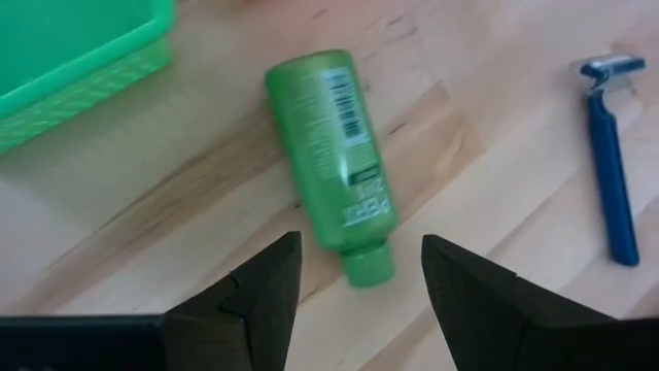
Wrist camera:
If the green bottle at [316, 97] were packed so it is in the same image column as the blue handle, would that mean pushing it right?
Yes
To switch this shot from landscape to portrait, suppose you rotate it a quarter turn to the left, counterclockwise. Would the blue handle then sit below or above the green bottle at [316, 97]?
Above
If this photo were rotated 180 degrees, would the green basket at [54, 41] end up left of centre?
No
